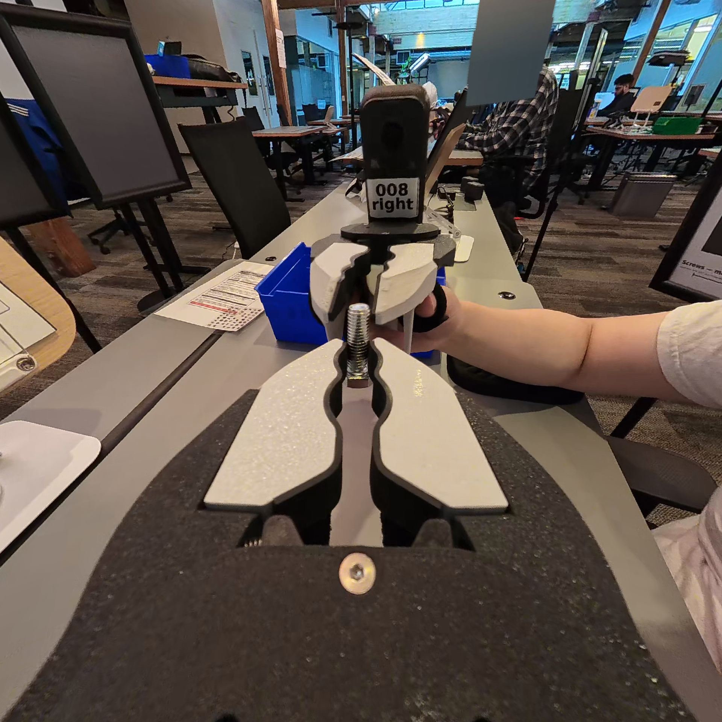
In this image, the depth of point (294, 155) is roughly 176 inches.
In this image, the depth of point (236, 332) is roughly 22 inches.
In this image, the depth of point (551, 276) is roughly 89 inches.
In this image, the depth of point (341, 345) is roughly 5 inches.
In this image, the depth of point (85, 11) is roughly 192 inches.
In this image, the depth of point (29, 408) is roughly 16 inches.
